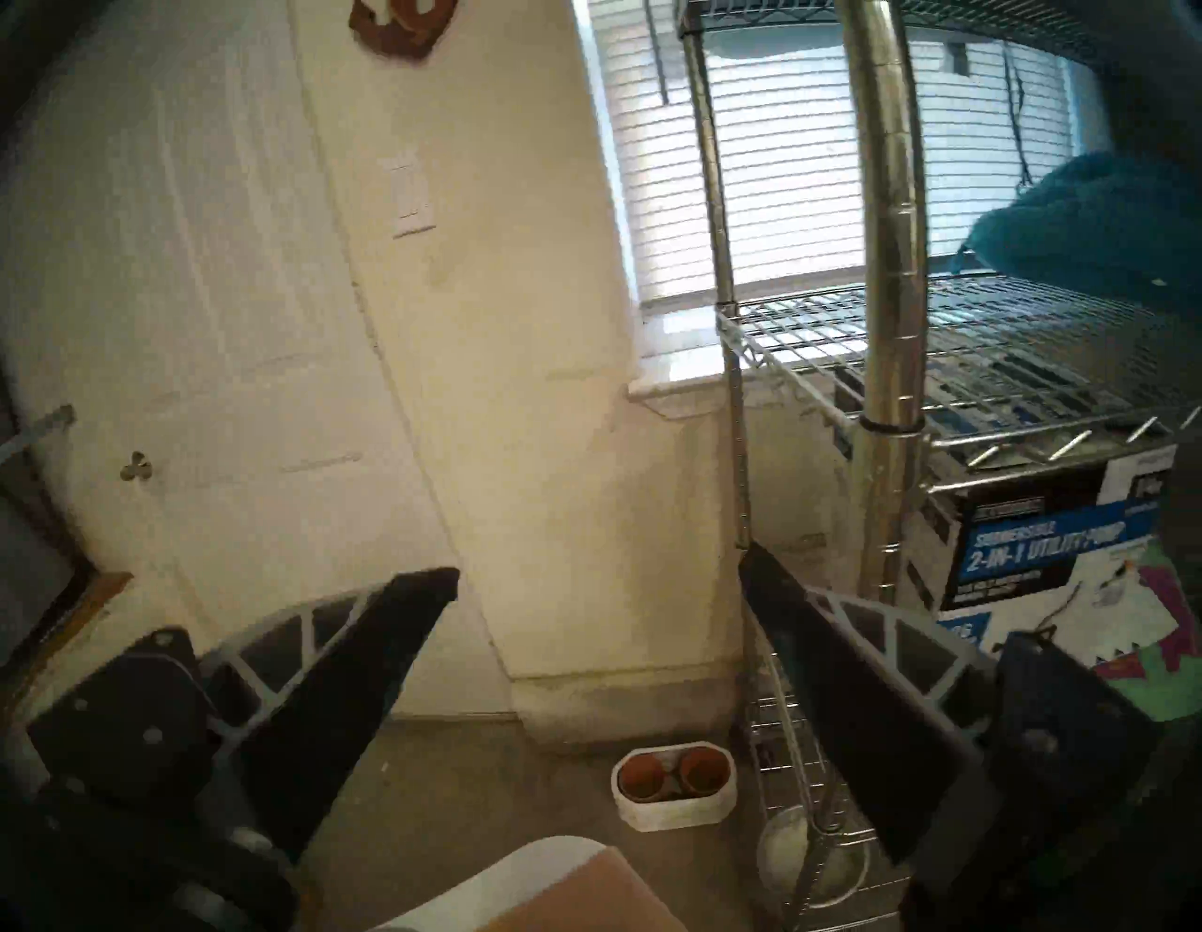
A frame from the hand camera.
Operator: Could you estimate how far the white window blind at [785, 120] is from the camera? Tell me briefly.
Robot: I'd estimate 0.596 metres.
